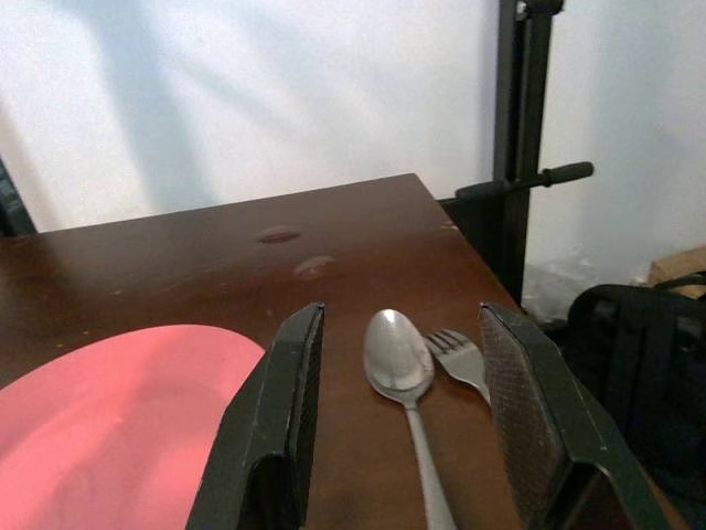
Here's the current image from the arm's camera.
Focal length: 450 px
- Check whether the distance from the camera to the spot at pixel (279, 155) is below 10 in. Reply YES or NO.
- NO.
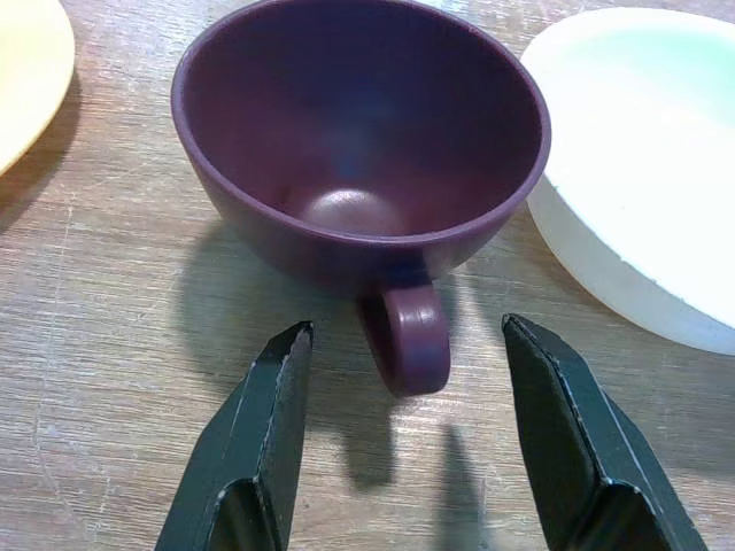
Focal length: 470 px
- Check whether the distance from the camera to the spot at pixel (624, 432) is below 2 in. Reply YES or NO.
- NO.
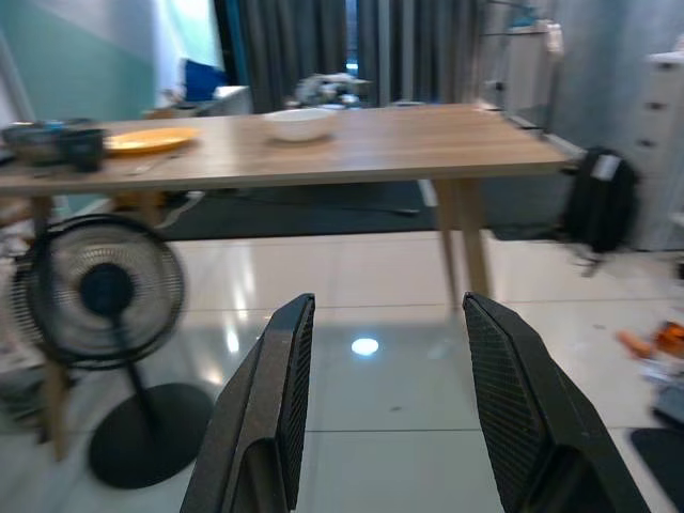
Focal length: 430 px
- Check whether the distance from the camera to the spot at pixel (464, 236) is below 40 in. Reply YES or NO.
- YES.
